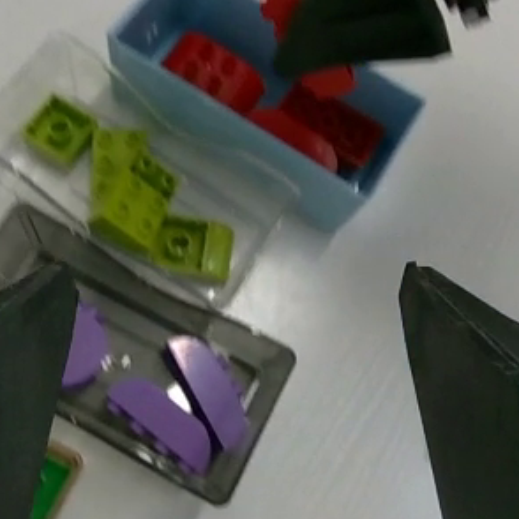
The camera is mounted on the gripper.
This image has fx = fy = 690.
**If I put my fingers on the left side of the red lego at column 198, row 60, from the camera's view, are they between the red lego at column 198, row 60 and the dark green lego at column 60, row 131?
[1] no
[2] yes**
[2]

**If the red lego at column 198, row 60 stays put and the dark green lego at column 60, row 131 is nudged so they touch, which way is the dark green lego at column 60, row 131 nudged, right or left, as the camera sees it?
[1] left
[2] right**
[2]

